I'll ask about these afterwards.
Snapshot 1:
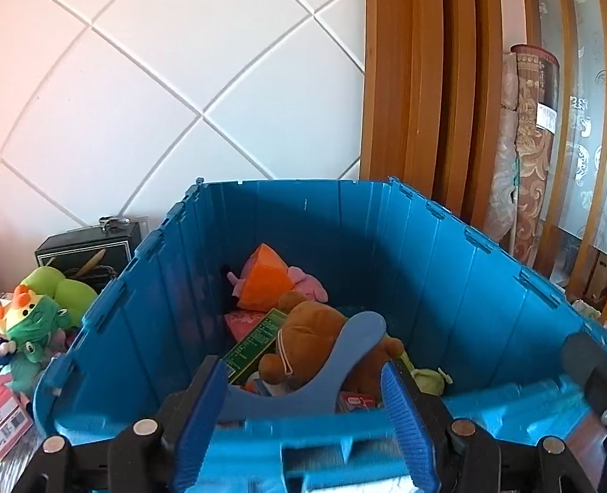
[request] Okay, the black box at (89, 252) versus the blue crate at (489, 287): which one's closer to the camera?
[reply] Closer: the blue crate
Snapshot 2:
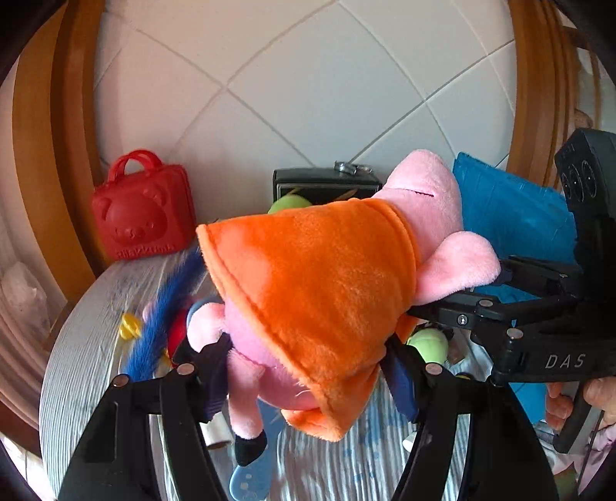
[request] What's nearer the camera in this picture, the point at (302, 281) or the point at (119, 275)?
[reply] The point at (302, 281) sits closer.
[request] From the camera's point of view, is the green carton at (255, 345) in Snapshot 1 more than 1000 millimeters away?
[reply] no
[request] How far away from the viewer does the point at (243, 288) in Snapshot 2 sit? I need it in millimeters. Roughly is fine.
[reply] Maybe 73 millimeters.
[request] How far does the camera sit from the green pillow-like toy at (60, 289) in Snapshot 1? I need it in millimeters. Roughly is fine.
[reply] It's about 563 millimeters away.
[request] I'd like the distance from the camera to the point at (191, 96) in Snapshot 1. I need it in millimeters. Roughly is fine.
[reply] About 735 millimeters.
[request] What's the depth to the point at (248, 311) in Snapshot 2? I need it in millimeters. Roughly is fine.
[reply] 70 millimeters from the camera.
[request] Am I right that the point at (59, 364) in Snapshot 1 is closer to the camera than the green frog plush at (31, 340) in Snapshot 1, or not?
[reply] yes
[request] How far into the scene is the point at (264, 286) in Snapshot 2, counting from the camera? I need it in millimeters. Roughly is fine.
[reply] The depth is 73 millimeters.
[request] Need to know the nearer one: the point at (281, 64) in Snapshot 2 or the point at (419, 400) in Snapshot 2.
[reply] The closer one is the point at (419, 400) in Snapshot 2.
